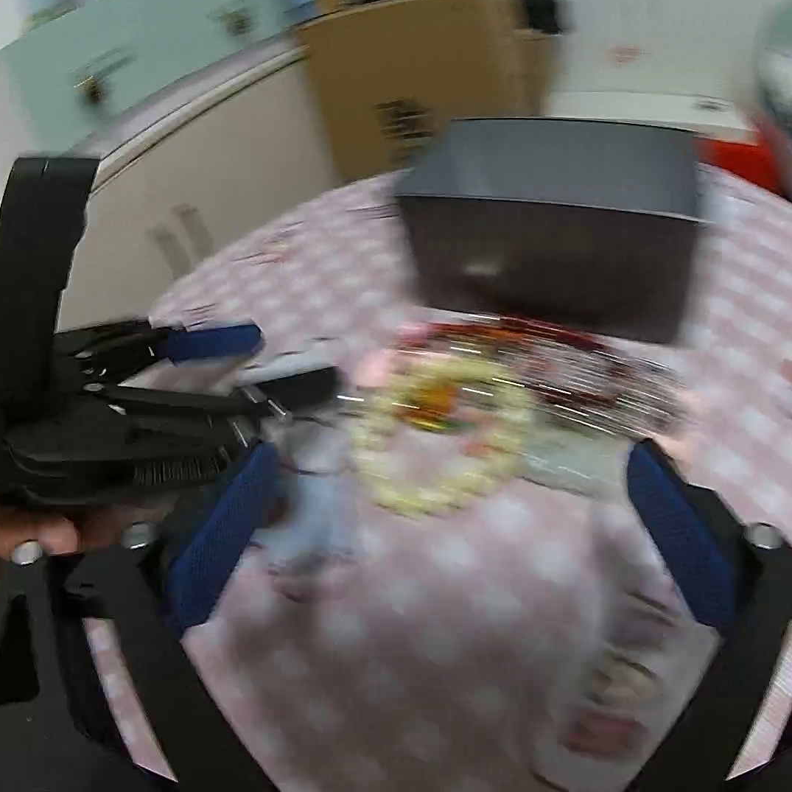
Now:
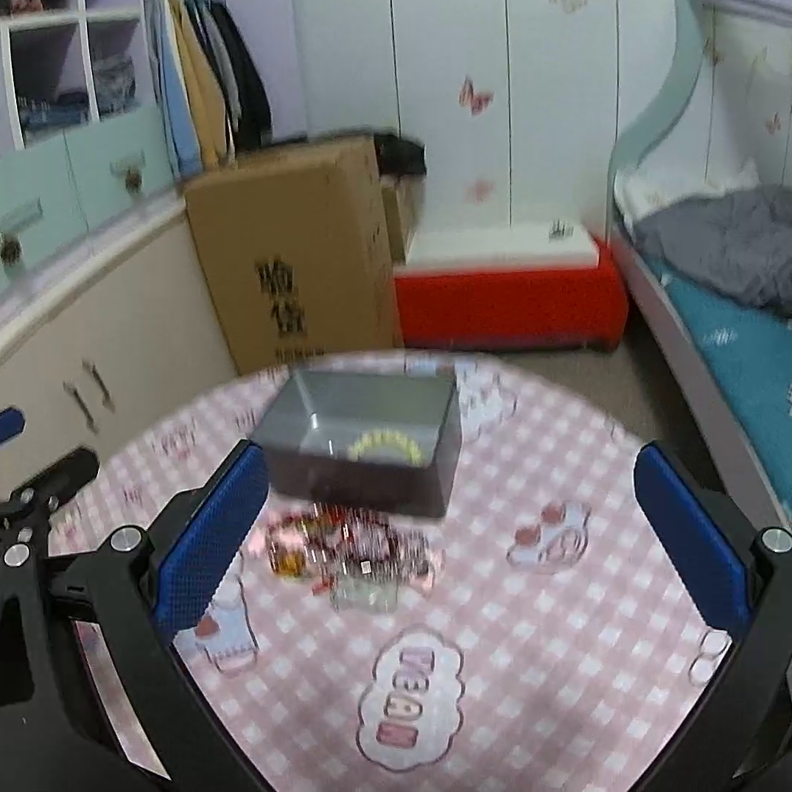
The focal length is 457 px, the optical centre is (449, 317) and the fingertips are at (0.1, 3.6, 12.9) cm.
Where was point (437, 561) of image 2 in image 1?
[685, 401]
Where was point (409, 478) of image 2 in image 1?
[646, 263]
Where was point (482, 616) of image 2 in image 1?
[758, 500]
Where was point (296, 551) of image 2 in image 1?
[445, 386]
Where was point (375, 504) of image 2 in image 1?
[575, 316]
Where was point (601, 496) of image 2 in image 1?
out of view
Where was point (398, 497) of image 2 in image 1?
[620, 300]
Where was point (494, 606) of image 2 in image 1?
[775, 486]
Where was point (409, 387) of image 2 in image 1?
[634, 135]
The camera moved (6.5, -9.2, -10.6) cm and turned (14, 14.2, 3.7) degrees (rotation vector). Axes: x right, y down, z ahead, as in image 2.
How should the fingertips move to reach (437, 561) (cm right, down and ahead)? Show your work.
Match in image 1: (685, 401)
Lens distortion: too large to triangulate
Depth by eye ≈ 27.7 cm
Right of the camera ≈ -0.8 cm
Down from the camera ≈ 16.4 cm
From the fingertips = (right, down, depth) - fingertips = (-0.8, 16.4, 27.7) - (0.1, 3.6, 12.9) = (-0.9, 12.8, 14.8) cm
Is that point where the fingertips would close? no
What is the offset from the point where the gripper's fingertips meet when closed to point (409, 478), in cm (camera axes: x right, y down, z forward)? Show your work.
Match in image 1: (646, 263)
Lens distortion: too large to triangulate
Depth by eye ≈ 28.1 cm
Right of the camera ≈ -2.6 cm
Down from the camera ≈ 10.4 cm
From the fingertips = (right, down, depth) - fingertips = (-2.6, 10.4, 28.1) - (0.1, 3.6, 12.9) = (-2.7, 6.8, 15.2) cm
Is that point where the fingertips would close? no
